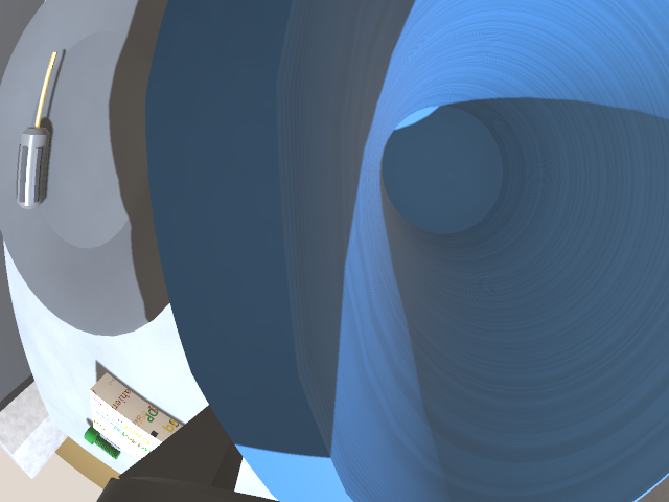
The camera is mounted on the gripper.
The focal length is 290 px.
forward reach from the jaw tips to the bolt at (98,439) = 1.9 cm.
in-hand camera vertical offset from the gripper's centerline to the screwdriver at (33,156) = 10.9 cm up.
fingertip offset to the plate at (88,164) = 10.8 cm to the left, 9.8 cm up, 1.4 cm forward.
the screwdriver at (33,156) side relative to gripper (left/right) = Left.
